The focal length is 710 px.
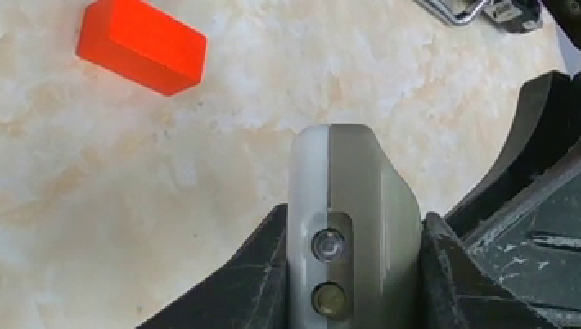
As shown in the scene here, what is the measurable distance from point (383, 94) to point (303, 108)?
88mm

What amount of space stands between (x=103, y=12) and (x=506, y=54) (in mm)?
447

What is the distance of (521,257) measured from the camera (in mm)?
203

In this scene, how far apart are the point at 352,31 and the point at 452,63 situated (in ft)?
0.436

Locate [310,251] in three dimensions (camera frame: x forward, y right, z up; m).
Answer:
(0.108, 0.003, -0.013)

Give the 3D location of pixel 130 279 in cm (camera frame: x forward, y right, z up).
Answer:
(31.4, -6.8, -4.9)

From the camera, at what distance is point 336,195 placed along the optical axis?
11.0cm

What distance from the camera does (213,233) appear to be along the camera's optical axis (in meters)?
0.352

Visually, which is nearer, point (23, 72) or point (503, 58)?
point (23, 72)

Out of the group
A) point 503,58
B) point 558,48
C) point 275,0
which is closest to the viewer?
point 275,0

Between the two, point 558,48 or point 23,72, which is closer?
point 23,72

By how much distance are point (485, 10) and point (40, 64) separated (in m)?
0.420

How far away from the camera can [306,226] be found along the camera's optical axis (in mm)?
109

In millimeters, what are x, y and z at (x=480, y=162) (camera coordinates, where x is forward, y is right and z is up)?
(571, 157, 1)

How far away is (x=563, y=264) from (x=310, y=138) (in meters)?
0.127

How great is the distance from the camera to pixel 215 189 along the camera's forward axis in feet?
1.177

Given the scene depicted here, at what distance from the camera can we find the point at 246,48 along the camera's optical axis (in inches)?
15.54

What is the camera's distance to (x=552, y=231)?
0.682 feet

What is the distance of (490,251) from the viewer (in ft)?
0.660

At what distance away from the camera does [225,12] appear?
38.8 centimetres

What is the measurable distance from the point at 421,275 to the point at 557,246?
0.365 feet

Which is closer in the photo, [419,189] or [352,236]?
[352,236]

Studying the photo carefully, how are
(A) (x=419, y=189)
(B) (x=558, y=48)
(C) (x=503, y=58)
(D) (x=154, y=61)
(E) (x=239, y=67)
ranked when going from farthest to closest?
(B) (x=558, y=48) → (C) (x=503, y=58) → (A) (x=419, y=189) → (E) (x=239, y=67) → (D) (x=154, y=61)
